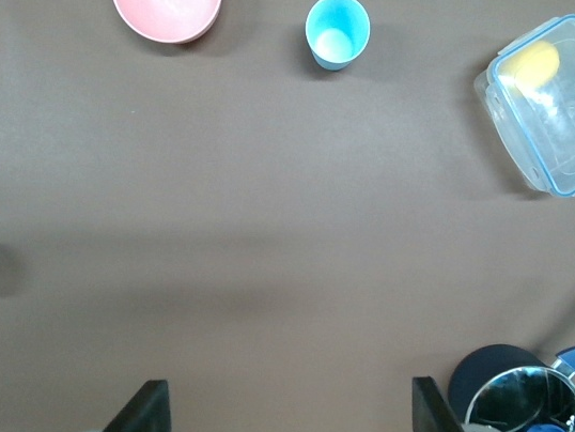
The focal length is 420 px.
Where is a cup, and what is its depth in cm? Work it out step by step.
Location: (337, 22)
Edge pixels: (306, 32), (369, 32)
Apparent span = 369 - 306 = 63 px
Actual span ~ 8.0 cm
Distance = focal length * actual span / apparent span = 420 * 8.0 / 63 = 53.3 cm
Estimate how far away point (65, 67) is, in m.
0.555
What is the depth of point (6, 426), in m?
0.634
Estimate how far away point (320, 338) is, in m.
0.626
